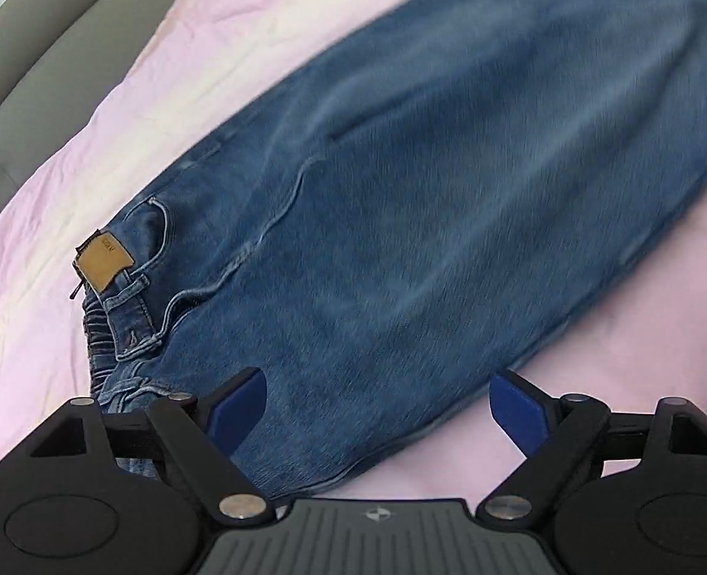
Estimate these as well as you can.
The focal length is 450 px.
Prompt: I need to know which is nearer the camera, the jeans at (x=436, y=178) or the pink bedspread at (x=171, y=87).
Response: the jeans

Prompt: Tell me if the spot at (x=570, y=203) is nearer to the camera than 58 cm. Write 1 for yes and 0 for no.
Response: 1

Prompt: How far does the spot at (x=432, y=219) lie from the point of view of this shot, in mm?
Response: The camera is 270 mm from the spot at (x=432, y=219).

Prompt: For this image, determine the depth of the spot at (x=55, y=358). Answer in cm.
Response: It's about 40.4 cm away.

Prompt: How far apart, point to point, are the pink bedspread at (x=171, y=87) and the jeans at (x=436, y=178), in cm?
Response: They're about 60.3 cm apart.

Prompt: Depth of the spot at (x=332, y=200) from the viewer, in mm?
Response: The spot at (x=332, y=200) sits about 294 mm away.

